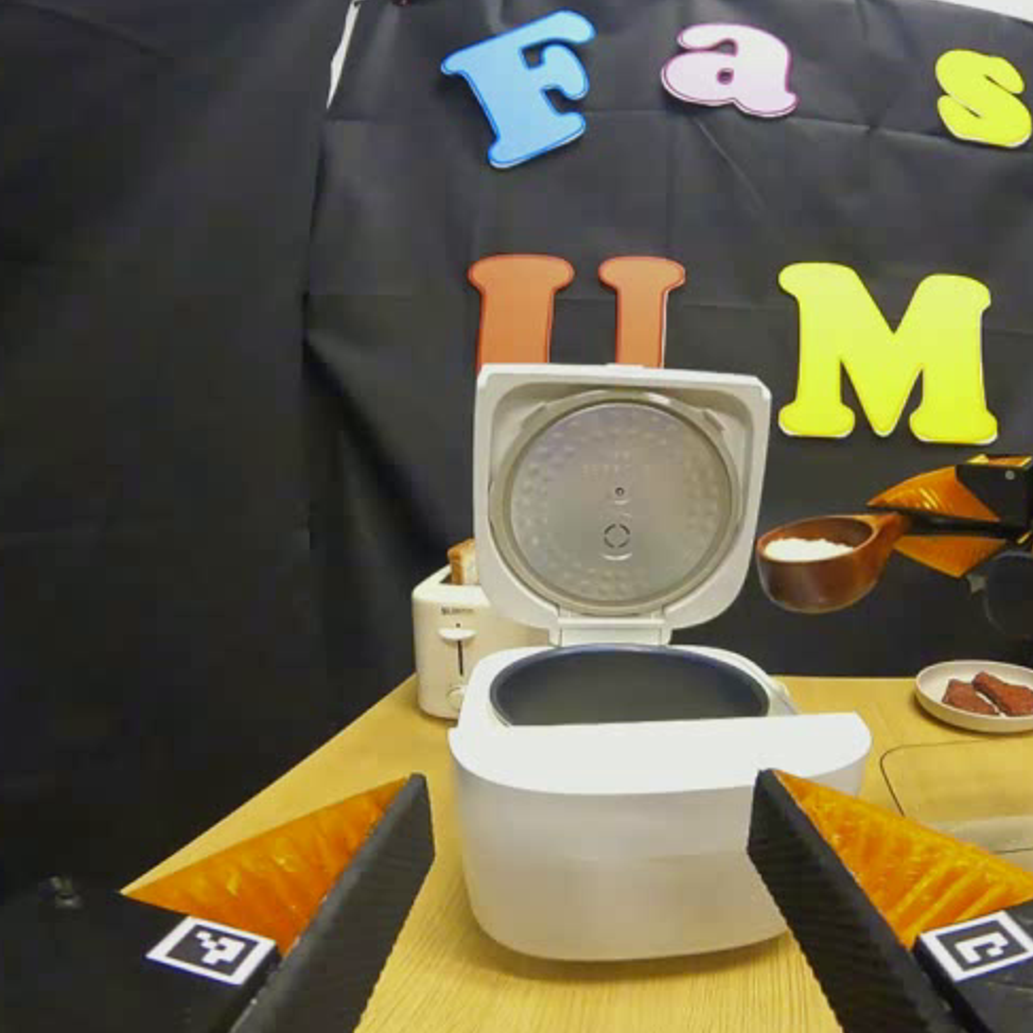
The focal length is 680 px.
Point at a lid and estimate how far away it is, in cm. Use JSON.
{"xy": [620, 446], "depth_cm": 49.9}
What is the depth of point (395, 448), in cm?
93.8
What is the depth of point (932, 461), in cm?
92.3
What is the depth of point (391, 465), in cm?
94.2
